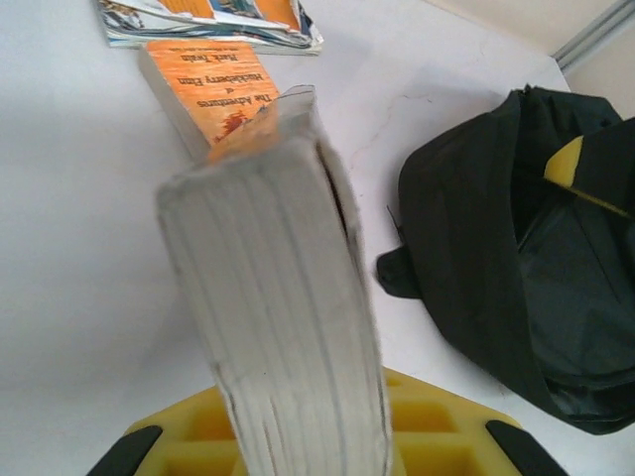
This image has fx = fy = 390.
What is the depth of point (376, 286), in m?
0.347
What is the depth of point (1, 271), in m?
0.229
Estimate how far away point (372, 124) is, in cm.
43.6
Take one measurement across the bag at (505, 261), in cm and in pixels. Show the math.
Real span ≈ 24.9 cm
Endpoints: (505, 101), (505, 385)
Apparent span = 385 − 101 = 284 px
